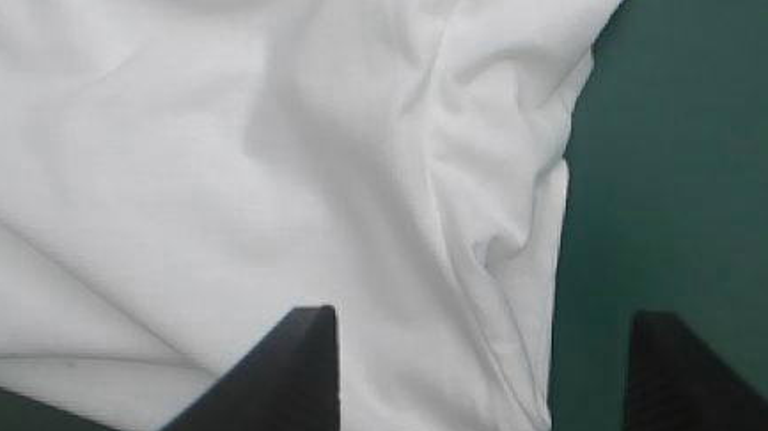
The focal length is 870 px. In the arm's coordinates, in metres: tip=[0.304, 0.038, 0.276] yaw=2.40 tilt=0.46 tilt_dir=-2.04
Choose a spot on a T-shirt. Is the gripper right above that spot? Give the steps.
T-shirt: pixel (256, 18)
Spot straight below the gripper: (546, 274)
Offset right in the image: about -0.108 m
Offset up in the image: about 0.091 m
Image right, in the arm's axes = (cos(yaw), sin(yaw)) = (cos(2.40), sin(2.40)) = (-0.737, 0.675)
Image up, in the arm's axes = (-sin(yaw), cos(yaw)) = (-0.675, -0.737)
Move = offset right * image right + offset up * image up = -0.108 * (-0.737, 0.675) + 0.091 * (-0.675, -0.737) = (0.018, -0.140) m
New position = tip + move = (0.304, 0.038) + (0.018, -0.140) = (0.322, -0.102) m
Length of the move = sqrt(0.018^2 + (-0.140)^2) = 0.141 m
Lined up (within 0.02 m)? 0.141 >= 0.02, so no
